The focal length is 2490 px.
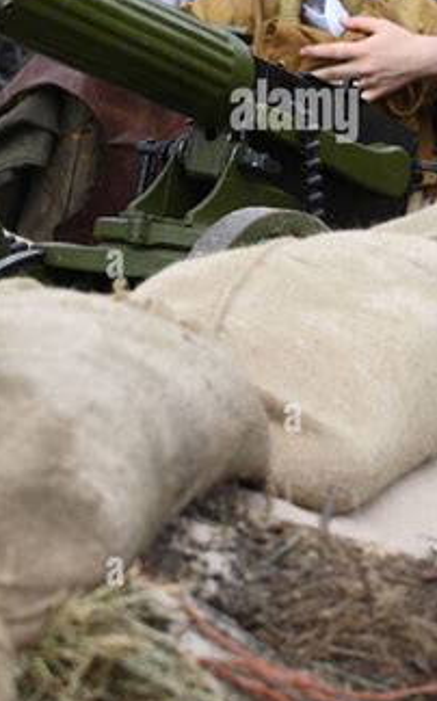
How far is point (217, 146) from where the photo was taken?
18.7 feet

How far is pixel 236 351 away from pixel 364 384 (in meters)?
0.23

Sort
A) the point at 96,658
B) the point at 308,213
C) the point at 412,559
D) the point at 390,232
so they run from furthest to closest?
the point at 308,213 > the point at 390,232 > the point at 412,559 > the point at 96,658

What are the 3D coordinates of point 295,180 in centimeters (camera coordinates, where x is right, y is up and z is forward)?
(18, 40, 582)

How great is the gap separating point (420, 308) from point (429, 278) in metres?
0.14

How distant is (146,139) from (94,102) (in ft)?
0.51

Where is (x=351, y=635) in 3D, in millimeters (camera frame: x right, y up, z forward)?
(189, -403, 3574)

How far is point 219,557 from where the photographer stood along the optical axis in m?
3.66

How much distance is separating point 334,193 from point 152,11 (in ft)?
2.68

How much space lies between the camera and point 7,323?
357cm

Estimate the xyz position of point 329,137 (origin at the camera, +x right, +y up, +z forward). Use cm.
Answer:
(26, 50, 583)

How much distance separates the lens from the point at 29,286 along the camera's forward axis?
13.5 ft

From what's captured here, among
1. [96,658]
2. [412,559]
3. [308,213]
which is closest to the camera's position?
[96,658]

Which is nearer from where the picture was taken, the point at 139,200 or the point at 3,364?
the point at 3,364

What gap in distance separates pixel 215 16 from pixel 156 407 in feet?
9.54

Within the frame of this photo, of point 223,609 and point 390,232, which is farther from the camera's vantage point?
point 390,232

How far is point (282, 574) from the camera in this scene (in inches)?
144

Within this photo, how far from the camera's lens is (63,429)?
3.31m

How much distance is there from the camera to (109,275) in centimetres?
543

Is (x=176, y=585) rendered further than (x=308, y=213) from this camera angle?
No

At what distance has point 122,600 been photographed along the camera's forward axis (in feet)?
10.8

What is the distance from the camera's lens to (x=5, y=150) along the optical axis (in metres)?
6.07

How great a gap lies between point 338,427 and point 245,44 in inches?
72.4
